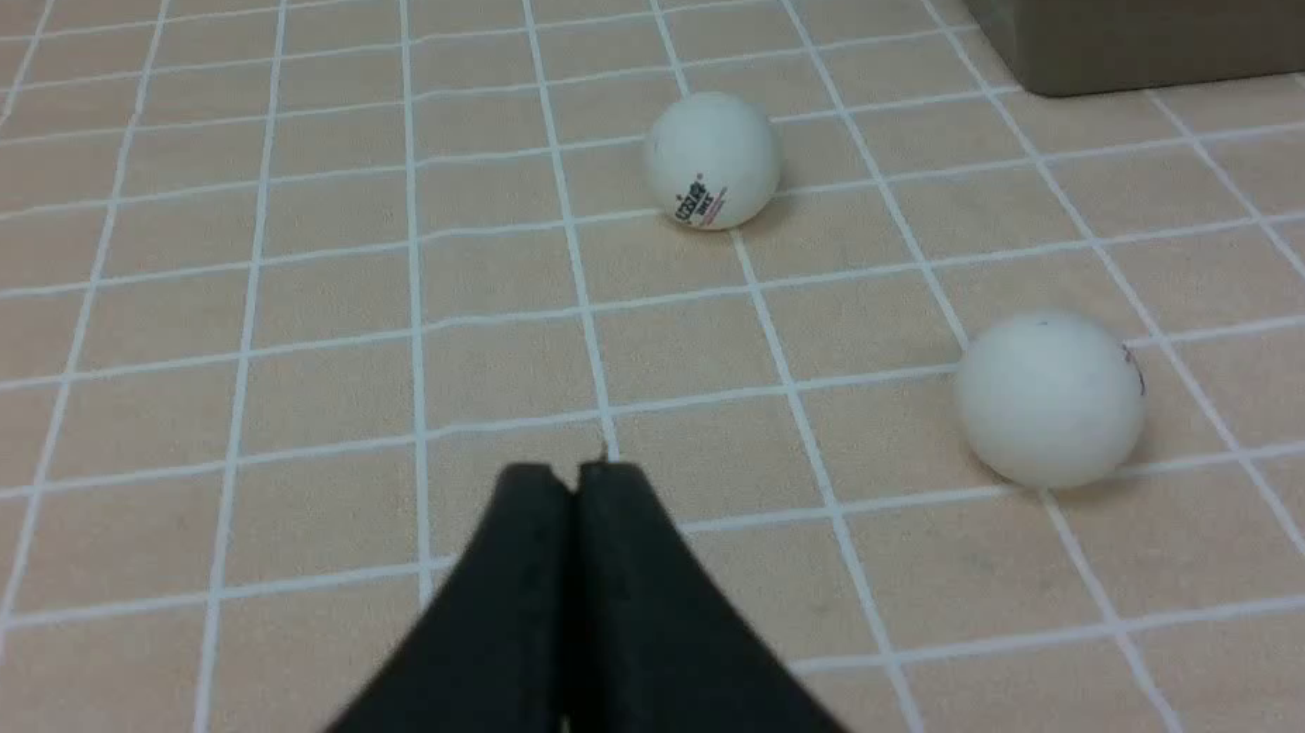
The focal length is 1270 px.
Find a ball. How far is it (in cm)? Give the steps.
Location: (713, 151)
Edge pixels: (644, 161), (782, 161)
Apparent size = 782 − 644 = 138 px
True size ≈ 3.9 cm
Depth = focal length × true size / apparent size = 1270 × 3.9 / 138 = 35.9 cm
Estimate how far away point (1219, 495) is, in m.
0.292
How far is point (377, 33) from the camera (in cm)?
48.5
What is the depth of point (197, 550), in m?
0.301
